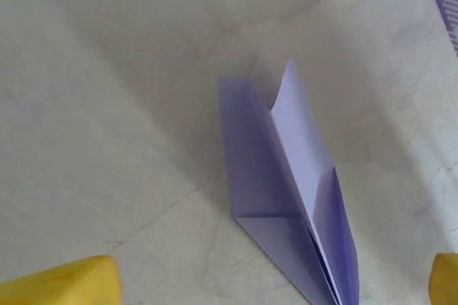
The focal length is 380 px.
Where does the paper at (288, 205) sit laterally compared with the fingertips (cm)? A rough figure will do.
-> right 1 cm
What's the approach-axis offset to the paper at (288, 205) from the fingertips?
[1] 3 cm [2] 14 cm [3] 29 cm [4] 7 cm
-> [2]
